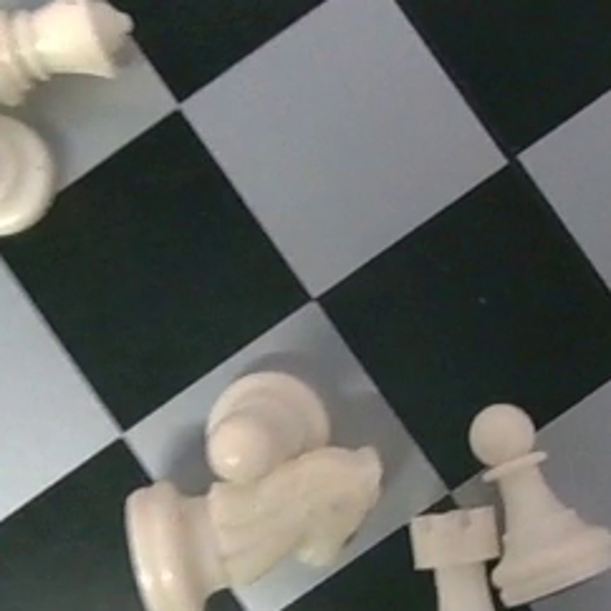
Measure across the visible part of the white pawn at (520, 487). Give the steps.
Physical span ≈ 2.4 cm
Edges: (486, 411), (565, 588)
Span in the image = sqrt((565 - 486)^2 + (588 - 411)^2) = 194 px
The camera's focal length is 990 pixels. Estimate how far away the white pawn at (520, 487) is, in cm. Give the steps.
Distance from the camera = focal length * physical span / span in the image = 990 * 2.4 / 194 = 12.2 cm
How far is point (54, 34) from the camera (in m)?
0.121
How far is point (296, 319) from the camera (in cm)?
13.2
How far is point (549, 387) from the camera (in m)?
0.132
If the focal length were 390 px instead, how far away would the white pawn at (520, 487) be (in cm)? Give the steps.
Distance from the camera = focal length * physical span / span in the image = 390 * 2.4 / 194 = 4.8 cm
